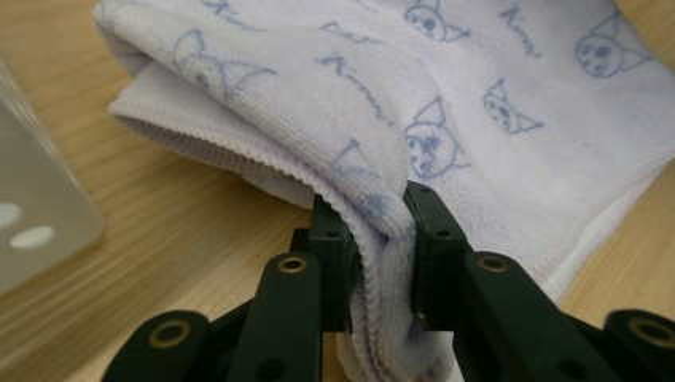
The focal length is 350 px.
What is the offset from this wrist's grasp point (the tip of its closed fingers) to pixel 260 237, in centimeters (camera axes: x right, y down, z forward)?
(-3.8, 1.0, 1.5)

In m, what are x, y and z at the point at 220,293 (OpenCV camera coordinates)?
(-0.040, 0.035, 0.117)

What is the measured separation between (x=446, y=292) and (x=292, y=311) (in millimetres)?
36

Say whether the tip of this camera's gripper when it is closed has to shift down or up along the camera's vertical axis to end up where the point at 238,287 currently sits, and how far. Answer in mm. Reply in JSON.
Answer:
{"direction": "down", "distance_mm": 26}

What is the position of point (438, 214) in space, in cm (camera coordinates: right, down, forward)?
(2.3, 0.5, 7.9)

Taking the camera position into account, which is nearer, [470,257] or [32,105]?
[470,257]

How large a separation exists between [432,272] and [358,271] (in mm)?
17

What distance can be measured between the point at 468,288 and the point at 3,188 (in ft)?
0.330

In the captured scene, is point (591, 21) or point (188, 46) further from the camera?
point (591, 21)

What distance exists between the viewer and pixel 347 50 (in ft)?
0.318

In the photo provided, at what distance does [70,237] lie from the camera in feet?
0.340

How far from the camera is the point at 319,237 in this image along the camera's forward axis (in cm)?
7.2

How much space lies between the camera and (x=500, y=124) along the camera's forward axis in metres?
0.136

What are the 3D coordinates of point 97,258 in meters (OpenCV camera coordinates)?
(-0.080, 0.023, 0.115)

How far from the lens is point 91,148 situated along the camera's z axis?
13.3 centimetres

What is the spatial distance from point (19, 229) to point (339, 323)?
8.5cm

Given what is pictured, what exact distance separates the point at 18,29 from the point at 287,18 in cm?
12.3

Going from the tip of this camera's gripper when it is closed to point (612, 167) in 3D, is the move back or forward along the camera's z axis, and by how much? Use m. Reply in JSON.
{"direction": "forward", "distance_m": 0.026}

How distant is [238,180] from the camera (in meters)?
0.137

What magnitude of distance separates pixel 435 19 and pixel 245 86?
0.124 meters

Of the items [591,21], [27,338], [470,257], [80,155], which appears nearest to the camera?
[470,257]

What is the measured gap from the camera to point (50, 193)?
0.282 ft

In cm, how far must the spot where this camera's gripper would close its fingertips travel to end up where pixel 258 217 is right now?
4.4

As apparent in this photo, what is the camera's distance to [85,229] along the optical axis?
10.6 centimetres

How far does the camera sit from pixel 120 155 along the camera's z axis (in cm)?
13.4

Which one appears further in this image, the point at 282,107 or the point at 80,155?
the point at 80,155

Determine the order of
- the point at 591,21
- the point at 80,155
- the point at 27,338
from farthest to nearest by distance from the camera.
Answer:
the point at 591,21 → the point at 80,155 → the point at 27,338
